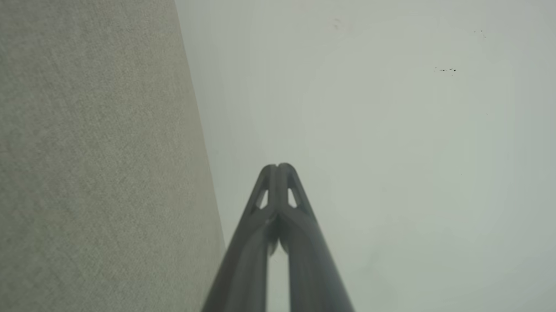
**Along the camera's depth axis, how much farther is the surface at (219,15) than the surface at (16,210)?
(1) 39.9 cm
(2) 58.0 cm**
(1)

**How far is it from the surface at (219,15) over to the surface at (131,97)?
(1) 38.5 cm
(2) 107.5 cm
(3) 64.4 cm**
(1)

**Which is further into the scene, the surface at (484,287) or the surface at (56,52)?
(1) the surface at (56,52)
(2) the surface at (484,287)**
(2)

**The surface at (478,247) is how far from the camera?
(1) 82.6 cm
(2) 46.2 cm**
(1)

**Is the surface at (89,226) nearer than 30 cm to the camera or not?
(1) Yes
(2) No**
(1)

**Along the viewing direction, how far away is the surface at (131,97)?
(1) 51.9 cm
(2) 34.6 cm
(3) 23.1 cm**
(3)

